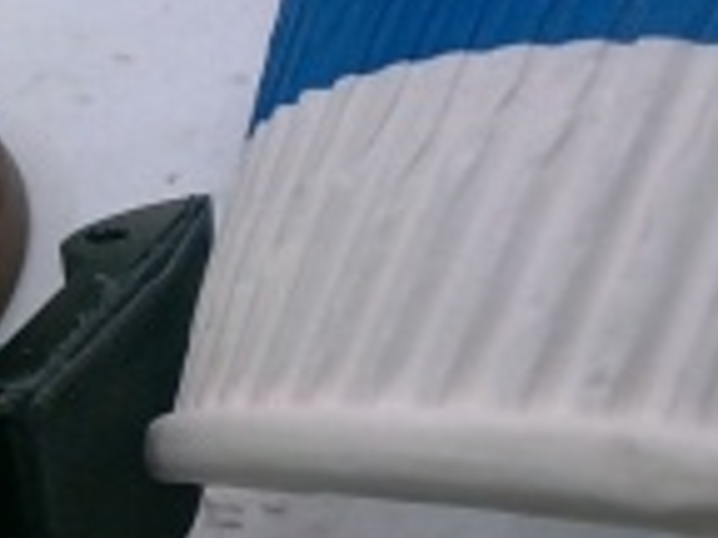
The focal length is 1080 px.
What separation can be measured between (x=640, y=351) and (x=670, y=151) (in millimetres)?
11

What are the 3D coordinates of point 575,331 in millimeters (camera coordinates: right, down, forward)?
(11, 3, 54)

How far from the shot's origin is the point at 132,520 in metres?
0.083

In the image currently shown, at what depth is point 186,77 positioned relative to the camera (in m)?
0.268

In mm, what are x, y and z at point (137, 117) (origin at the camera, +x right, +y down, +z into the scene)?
(-51, -36, 263)

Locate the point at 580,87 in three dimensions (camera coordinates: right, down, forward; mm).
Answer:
(12, -10, 58)

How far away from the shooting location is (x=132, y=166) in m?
0.254

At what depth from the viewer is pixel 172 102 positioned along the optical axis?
10.39 inches

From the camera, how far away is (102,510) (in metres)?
0.079

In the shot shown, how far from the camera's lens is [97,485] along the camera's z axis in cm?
7.9

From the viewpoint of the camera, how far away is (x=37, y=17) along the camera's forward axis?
0.291 metres

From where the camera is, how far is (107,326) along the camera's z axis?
0.080m

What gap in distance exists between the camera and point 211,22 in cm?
27.9
